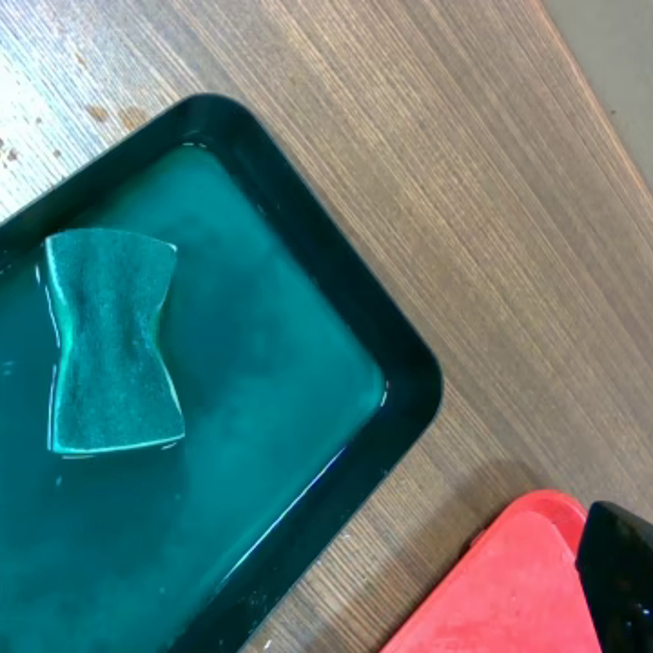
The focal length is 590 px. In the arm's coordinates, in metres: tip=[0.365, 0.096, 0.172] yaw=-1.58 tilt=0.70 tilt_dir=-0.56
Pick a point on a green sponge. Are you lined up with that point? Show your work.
Green sponge: pixel (107, 265)
Where the gripper would land if lowered straight down: (129, 455)
Gap right in the picture: about -0.012 m
Gap up in the picture: about 0.076 m
Picture right, in the arm's axes = (cos(yaw), sin(yaw)) = (cos(-1.58), sin(-1.58)) = (-0.009, -1.000)
Picture up, in the arm's axes = (-sin(yaw), cos(yaw)) = (1.000, -0.009)
Move = gap right * picture right + gap up * picture up = -0.012 * (-0.009, -1.000) + 0.076 * (1.000, -0.009) = (0.076, 0.011) m
New position = tip + move = (0.365, 0.096) + (0.076, 0.011) = (0.441, 0.107) m
Length of the move = sqrt(0.076^2 + 0.011^2) = 0.077 m
Lined up (within 0.02 m)? 0.077 >= 0.02, so no
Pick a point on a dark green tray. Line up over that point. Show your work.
Dark green tray: pixel (207, 120)
Where the gripper would land if lowered straight down: (129, 455)
Gap right in the picture: about 0.030 m
Gap up in the picture: about 0.151 m
Picture right, in the arm's axes = (cos(yaw), sin(yaw)) = (cos(-1.58), sin(-1.58)) = (-0.009, -1.000)
Picture up, in the arm's axes = (-sin(yaw), cos(yaw)) = (1.000, -0.009)
Move = gap right * picture right + gap up * picture up = 0.030 * (-0.009, -1.000) + 0.151 * (1.000, -0.009) = (0.151, -0.031) m
New position = tip + move = (0.365, 0.096) + (0.151, -0.031) = (0.516, 0.065) m
Length of the move = sqrt(0.151^2 + (-0.031)^2) = 0.154 m
Lined up before moving (within 0.02 m)? 0.154 >= 0.02, so no
